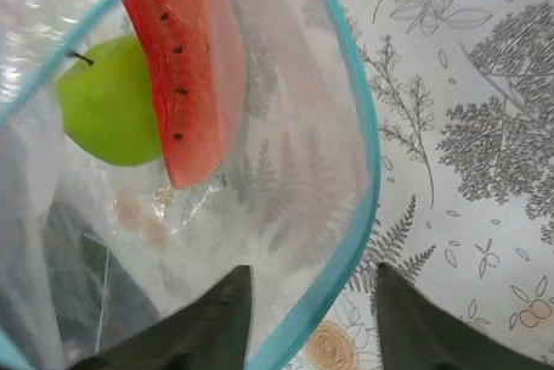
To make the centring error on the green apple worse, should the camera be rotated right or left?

right

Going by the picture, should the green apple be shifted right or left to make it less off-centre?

right

